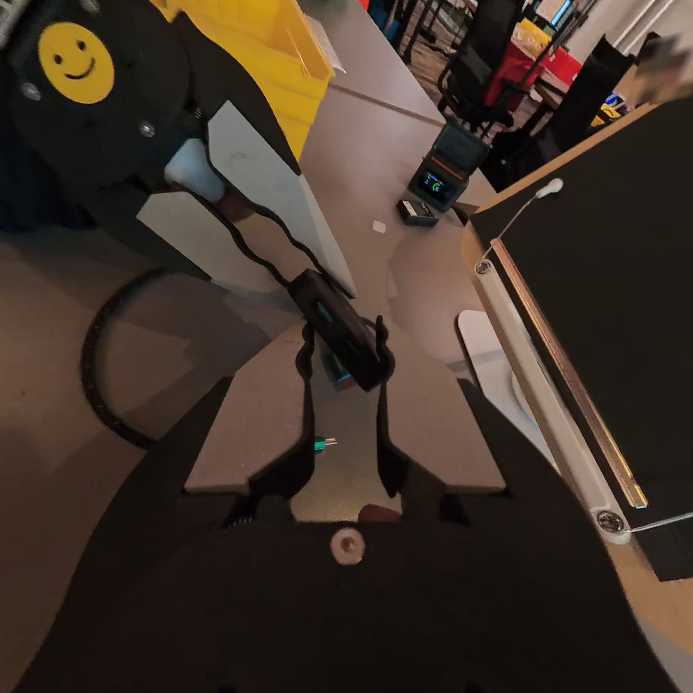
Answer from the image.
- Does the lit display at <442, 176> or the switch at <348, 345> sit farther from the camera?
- the lit display
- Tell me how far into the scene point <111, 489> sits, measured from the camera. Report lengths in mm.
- 161 mm
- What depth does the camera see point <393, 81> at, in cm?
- 66.8 cm
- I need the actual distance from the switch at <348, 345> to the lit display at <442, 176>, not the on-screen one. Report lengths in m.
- 0.414 m
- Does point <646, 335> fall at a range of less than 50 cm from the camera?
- yes
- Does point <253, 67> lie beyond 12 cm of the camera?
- yes
